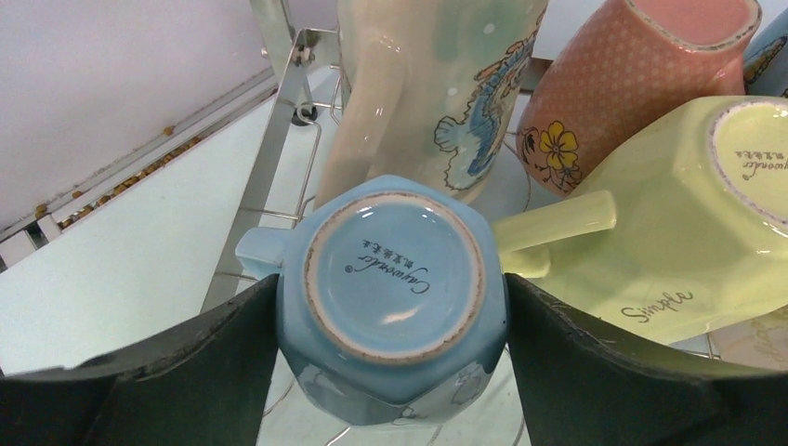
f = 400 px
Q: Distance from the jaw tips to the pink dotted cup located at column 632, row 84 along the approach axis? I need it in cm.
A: 6.9 centimetres more.
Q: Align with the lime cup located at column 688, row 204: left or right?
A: Right.
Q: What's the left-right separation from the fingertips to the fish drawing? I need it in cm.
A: About 3.8 centimetres right, I think.
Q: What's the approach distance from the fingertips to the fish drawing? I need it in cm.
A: 5.7 centimetres forward.
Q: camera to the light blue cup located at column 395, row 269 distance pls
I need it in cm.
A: Somewhere near 10.5 centimetres.
